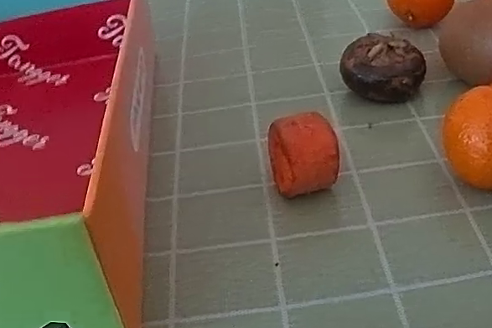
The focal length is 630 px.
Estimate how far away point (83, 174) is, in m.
0.27
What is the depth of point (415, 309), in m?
0.19
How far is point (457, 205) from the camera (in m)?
0.23
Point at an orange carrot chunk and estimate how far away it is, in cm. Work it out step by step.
Pixel: (302, 142)
Edges: (297, 114), (311, 192)
Size in the image = √((311 − 297)² + (192 − 114)²) = 79 px
Actual size ≈ 2.9 cm
Distance = focal length × actual size ÷ size in the image = 630 × 2.9 ÷ 79 = 23.1 cm
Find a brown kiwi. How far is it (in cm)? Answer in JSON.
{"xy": [488, 36], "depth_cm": 27.7}
